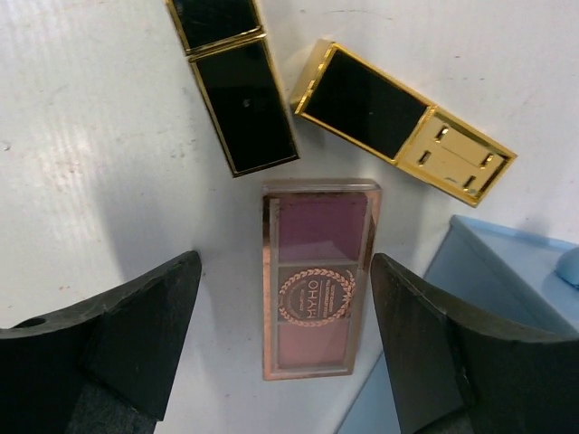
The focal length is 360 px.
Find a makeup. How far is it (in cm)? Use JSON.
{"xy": [320, 221], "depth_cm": 13.9}
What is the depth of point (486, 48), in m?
0.121
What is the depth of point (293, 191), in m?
0.132
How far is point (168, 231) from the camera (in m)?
0.142
